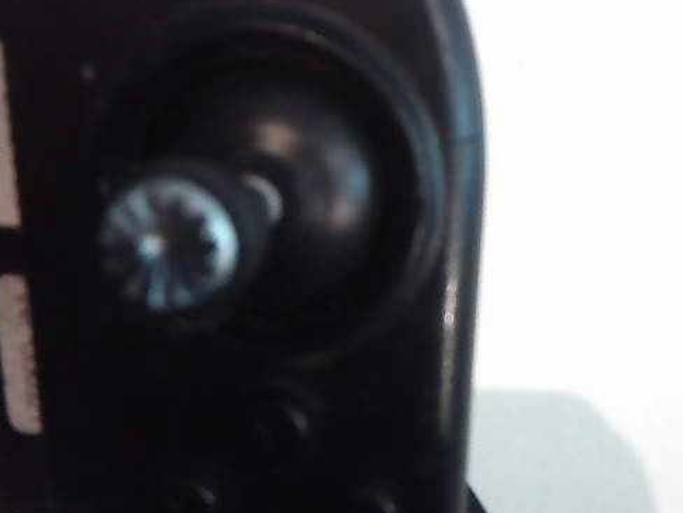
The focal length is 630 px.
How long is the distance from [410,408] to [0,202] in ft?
0.173

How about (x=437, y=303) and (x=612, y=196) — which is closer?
(x=437, y=303)

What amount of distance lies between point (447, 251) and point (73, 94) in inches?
1.61

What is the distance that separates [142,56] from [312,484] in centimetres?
4.7

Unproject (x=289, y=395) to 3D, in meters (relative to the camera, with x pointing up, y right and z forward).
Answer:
(-0.015, -0.005, 0.067)

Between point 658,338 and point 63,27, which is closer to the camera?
point 63,27

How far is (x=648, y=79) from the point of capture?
0.086 m

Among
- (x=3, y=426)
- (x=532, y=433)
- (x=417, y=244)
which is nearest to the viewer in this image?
(x=417, y=244)

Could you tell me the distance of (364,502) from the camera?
69mm

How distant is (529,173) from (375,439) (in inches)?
1.86

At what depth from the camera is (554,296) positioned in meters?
0.098

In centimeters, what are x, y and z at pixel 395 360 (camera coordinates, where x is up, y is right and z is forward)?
(-1.1, 0.6, 6.5)

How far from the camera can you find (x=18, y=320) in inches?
3.15

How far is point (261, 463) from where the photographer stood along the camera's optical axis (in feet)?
0.226

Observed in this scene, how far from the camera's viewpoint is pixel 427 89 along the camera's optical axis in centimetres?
6.0

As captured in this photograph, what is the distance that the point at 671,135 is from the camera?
88 mm

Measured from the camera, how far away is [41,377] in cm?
7.6

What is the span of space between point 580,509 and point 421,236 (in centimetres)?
7.4

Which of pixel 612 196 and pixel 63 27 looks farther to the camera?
pixel 612 196

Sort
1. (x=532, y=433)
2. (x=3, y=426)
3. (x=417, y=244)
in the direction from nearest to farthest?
(x=417, y=244), (x=3, y=426), (x=532, y=433)

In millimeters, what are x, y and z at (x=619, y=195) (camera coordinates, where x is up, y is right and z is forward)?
(9, 41, 92)

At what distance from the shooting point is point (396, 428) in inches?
2.64

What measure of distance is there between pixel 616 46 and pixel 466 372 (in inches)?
2.02
